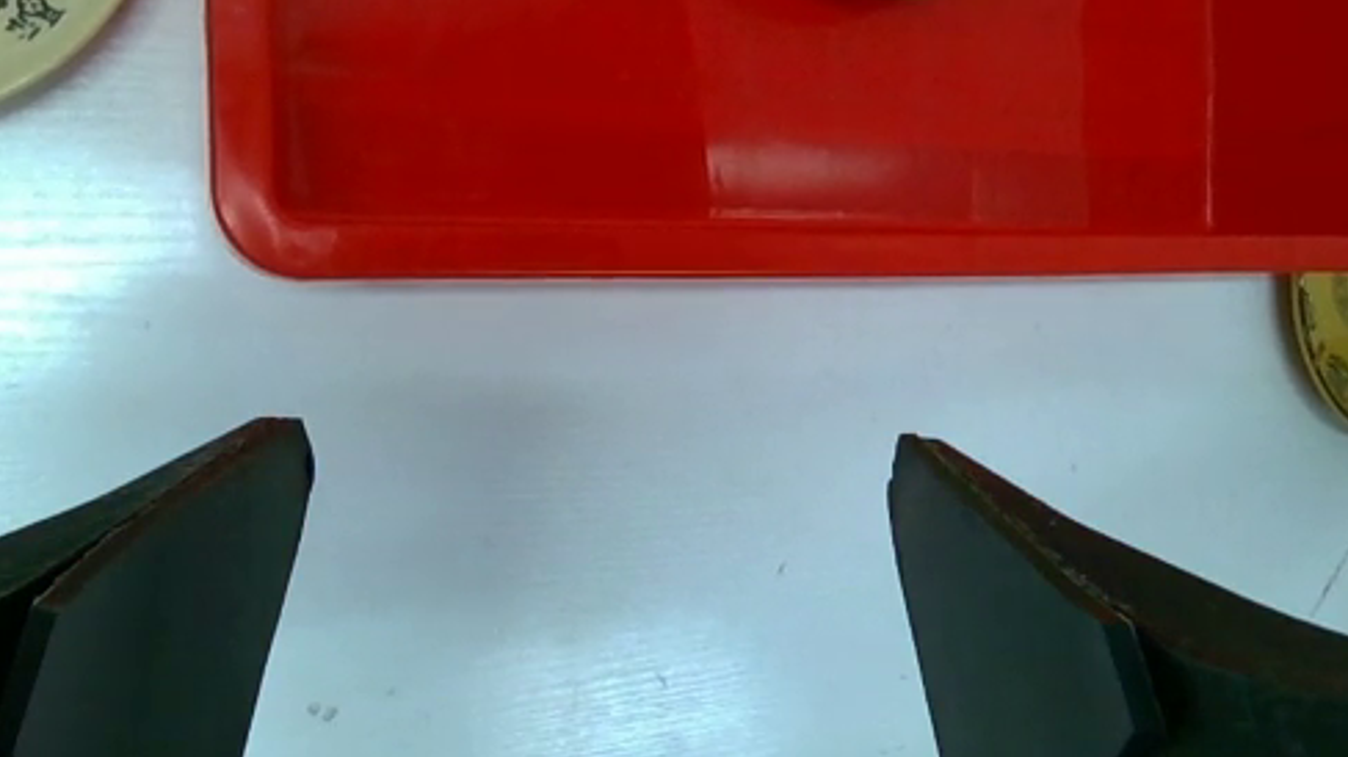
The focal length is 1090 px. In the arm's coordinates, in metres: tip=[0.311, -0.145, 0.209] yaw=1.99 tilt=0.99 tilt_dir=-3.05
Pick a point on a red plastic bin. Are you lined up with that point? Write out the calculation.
Red plastic bin: at (509, 45)
Spot straight below the gripper: (337, 401)
Error right in the image: about 0.051 m
Error up in the image: about 0.112 m
Image right, in the arm's axes = (cos(yaw), sin(yaw)) = (cos(1.99), sin(1.99)) = (-0.407, 0.913)
Image up, in the arm's axes = (-sin(yaw), cos(yaw)) = (-0.913, -0.407)
Move = error right * image right + error up * image up = 0.051 * (-0.407, 0.913) + 0.112 * (-0.913, -0.407) = (-0.123, 0.001) m
New position = tip + move = (0.311, -0.145) + (-0.123, 0.001) = (0.188, -0.144) m
Distance to move = sqrt((-0.123)^2 + 0.001^2) = 0.123 m
Lined up (within 0.02 m)? 0.123 >= 0.02, so no
